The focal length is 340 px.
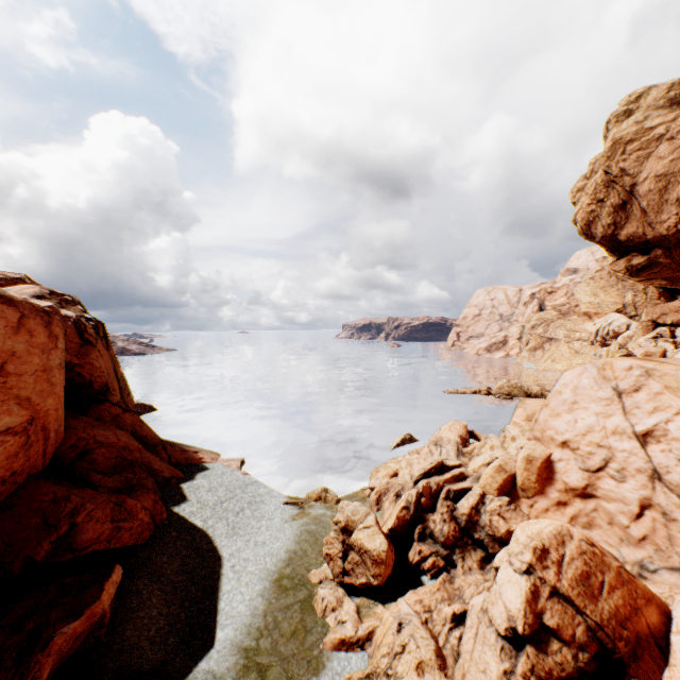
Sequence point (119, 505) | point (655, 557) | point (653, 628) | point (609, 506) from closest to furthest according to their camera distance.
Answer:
point (653, 628) → point (655, 557) → point (609, 506) → point (119, 505)

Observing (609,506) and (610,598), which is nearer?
(610,598)

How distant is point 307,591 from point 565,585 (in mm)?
10096

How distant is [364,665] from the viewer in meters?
11.8

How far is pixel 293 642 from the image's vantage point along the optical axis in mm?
12391

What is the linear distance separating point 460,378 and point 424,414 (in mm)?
31838

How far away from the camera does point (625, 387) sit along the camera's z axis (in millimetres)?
13219

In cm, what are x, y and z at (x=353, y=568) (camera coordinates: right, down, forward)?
(58, 998, 1481)

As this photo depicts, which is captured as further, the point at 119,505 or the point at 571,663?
the point at 119,505

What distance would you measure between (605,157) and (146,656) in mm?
52373

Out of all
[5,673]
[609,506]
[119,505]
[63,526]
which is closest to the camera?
[5,673]

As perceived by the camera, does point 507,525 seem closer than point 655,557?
No

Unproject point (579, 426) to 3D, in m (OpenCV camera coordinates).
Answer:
(9.94, 3.59, 14.11)

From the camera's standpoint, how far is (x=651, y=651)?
895 cm

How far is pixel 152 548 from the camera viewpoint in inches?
619

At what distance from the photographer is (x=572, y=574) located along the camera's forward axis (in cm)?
948

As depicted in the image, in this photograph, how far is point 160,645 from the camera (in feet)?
36.7

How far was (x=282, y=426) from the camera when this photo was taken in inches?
1623

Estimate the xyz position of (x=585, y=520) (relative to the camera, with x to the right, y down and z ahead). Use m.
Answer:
(9.76, 7.15, 13.49)

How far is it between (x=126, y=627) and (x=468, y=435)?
18.5 meters

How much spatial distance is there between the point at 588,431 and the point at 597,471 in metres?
1.50

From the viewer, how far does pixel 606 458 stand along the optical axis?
13.2 m

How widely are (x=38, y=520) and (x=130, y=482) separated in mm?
4223
